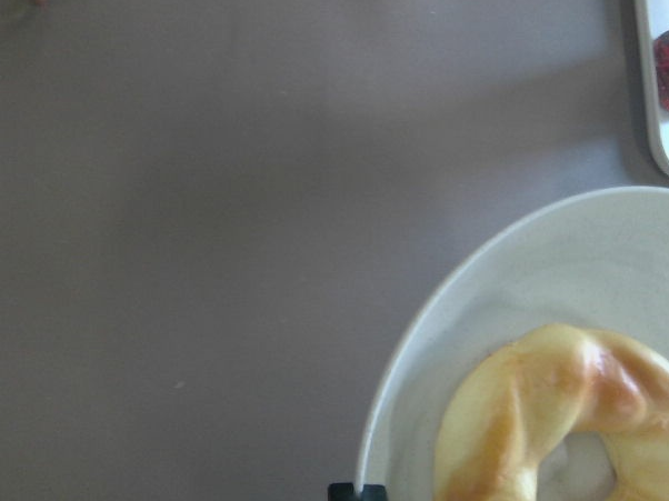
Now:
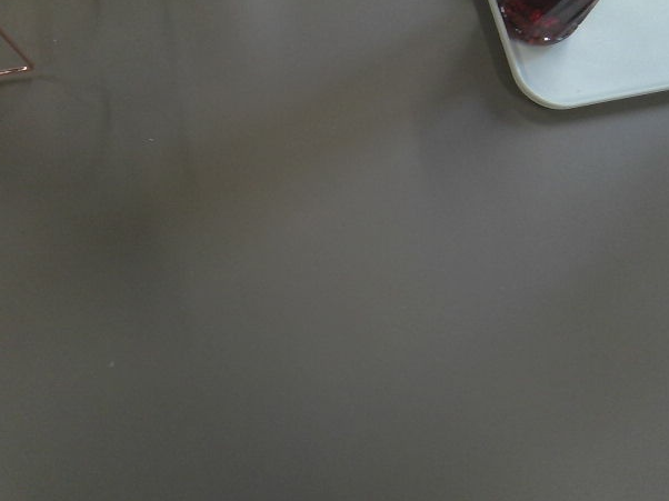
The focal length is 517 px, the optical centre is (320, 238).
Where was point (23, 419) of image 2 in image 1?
out of view
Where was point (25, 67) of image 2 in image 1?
out of view
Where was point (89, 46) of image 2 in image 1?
out of view
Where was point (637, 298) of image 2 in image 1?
hidden
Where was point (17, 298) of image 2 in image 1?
out of view
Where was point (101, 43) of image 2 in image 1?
out of view
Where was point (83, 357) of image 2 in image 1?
out of view
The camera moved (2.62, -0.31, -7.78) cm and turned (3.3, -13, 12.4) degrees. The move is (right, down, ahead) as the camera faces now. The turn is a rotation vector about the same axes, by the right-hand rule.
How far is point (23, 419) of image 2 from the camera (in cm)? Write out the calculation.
Same point in image 1: out of view, so can't triangulate
Depth by eye ≈ 32.7 cm
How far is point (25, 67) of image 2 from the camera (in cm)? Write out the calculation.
Same point in image 1: out of view, so can't triangulate
Depth by eye ≈ 37.8 cm
